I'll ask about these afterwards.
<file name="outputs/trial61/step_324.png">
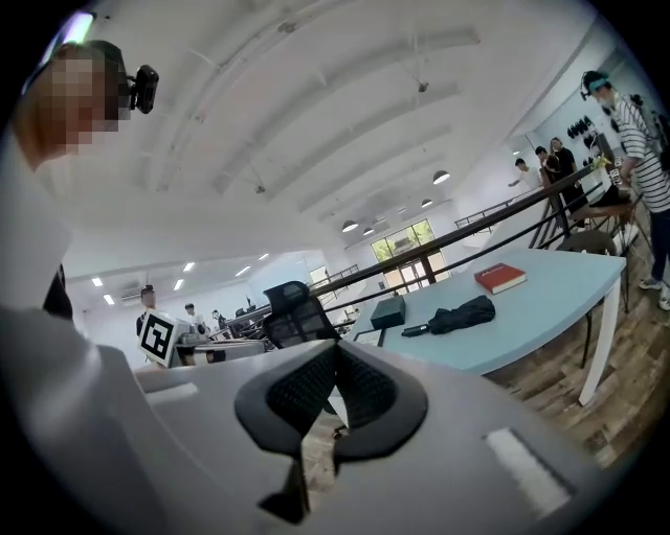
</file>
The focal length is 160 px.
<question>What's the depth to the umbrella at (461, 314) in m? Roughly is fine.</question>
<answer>0.4</answer>
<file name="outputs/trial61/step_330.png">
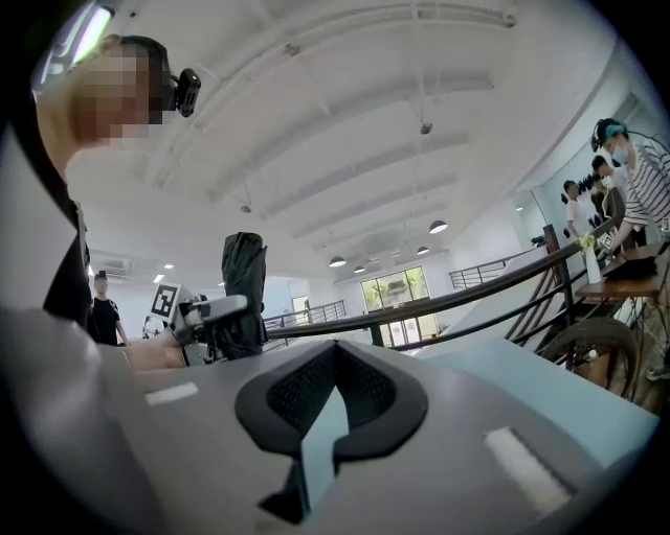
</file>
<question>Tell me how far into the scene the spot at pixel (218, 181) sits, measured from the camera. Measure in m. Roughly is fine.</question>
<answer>2.4</answer>
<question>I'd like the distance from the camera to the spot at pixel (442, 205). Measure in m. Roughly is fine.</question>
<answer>5.0</answer>
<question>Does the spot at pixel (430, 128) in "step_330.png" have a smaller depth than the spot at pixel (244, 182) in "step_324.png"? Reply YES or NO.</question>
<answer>YES</answer>
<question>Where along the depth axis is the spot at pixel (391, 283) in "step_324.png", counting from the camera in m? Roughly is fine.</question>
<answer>7.9</answer>
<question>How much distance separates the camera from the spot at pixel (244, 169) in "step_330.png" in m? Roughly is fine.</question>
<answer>2.4</answer>
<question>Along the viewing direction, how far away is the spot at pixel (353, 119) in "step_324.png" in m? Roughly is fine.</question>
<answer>2.6</answer>
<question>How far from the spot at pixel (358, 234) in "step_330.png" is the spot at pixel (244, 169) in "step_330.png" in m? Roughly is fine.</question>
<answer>4.2</answer>
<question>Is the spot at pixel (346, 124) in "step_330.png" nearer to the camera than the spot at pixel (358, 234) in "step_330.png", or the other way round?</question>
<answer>spot at pixel (346, 124) in "step_330.png"</answer>
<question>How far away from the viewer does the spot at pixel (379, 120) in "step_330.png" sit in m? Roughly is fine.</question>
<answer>2.1</answer>
